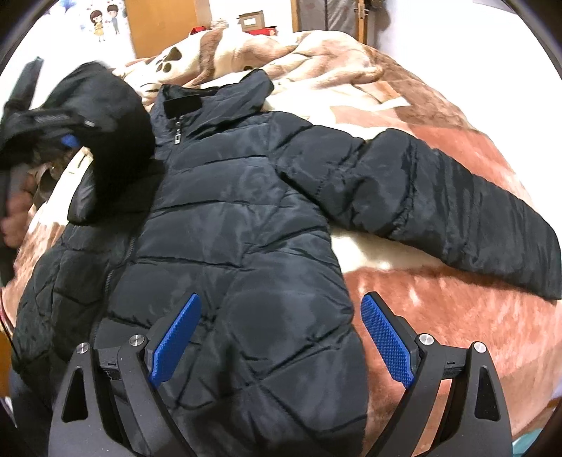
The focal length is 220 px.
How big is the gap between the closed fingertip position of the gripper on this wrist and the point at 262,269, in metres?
0.05

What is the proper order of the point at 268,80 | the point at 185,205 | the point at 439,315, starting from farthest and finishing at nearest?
the point at 268,80
the point at 185,205
the point at 439,315

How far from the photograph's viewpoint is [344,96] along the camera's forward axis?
0.44 metres

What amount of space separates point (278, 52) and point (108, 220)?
27.38 inches

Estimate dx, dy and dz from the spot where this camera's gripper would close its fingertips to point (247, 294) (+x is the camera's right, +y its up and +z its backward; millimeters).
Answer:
(-27, -9, -34)

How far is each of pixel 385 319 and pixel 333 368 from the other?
51mm

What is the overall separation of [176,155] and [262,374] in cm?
33.3

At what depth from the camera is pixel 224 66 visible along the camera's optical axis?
0.52 meters

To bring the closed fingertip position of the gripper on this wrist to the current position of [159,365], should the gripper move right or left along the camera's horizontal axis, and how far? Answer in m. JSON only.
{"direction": "left", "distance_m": 0.046}

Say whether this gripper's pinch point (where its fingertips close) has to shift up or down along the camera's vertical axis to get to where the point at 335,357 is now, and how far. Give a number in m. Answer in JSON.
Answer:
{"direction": "down", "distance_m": 0.037}

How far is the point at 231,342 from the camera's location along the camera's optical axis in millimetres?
141

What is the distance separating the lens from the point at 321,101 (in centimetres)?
41.8

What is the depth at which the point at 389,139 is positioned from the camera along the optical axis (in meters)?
0.22

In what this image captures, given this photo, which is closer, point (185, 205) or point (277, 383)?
point (277, 383)

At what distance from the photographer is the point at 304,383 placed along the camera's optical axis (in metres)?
0.11

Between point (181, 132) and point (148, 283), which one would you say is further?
point (181, 132)

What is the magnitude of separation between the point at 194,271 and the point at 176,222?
2.90 inches

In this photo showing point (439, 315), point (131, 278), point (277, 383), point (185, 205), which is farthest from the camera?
point (185, 205)

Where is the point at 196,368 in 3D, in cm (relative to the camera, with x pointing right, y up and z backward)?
(-6.2, -9.9, -13.1)

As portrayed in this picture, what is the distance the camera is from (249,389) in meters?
0.12

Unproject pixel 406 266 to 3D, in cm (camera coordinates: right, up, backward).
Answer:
(13.5, -3.3, -19.9)

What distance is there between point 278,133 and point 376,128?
0.19m

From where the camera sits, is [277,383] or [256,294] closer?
[277,383]

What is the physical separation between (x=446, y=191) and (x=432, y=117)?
276 mm

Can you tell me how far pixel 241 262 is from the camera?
7.33 inches

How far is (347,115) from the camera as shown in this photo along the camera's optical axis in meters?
0.36

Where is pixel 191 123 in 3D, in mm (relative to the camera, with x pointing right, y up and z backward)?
(-155, 199, -323)
